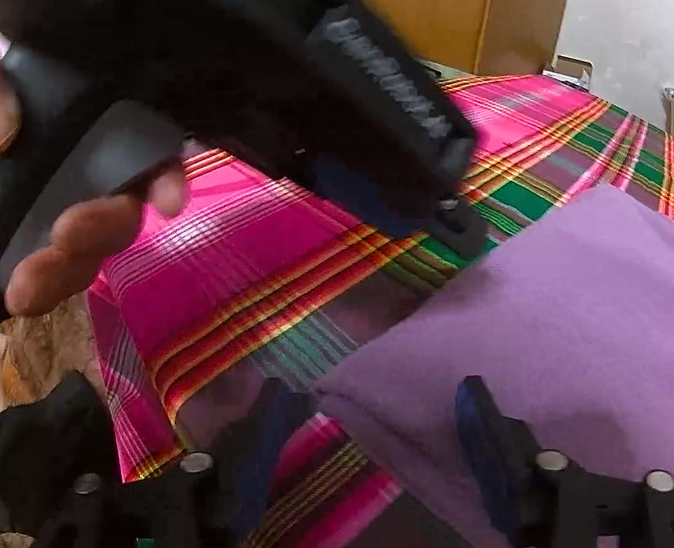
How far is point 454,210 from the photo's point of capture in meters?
0.13

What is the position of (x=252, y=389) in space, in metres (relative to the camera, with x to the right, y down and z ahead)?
(-0.032, 0.043, 0.138)

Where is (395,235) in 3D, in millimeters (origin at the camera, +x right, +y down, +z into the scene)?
(27, -18, 179)

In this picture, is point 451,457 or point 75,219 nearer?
point 75,219

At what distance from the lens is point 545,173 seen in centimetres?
27.3

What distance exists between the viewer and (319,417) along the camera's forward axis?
0.13m

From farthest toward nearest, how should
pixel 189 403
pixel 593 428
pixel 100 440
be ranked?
pixel 100 440
pixel 189 403
pixel 593 428

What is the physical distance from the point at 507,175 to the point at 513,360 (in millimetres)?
188

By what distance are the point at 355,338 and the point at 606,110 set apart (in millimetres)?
609

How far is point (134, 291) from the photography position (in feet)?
0.57

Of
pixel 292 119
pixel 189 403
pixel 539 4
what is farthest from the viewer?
pixel 539 4

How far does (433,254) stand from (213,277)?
110mm

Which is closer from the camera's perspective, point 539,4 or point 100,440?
point 100,440

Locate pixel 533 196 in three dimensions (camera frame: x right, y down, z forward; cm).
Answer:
(13.7, -5.6, 24.6)

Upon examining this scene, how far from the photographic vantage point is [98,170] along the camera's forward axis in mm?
82

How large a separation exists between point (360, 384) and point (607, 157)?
368mm

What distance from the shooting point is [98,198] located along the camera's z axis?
3.31 inches

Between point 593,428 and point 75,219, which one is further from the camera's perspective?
point 593,428

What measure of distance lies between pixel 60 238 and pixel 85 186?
0.046 feet

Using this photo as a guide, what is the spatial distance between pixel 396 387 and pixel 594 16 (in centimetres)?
160.3

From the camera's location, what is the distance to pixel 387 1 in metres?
1.07

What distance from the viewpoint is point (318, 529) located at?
0.332 ft

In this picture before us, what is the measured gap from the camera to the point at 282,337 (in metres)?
0.16
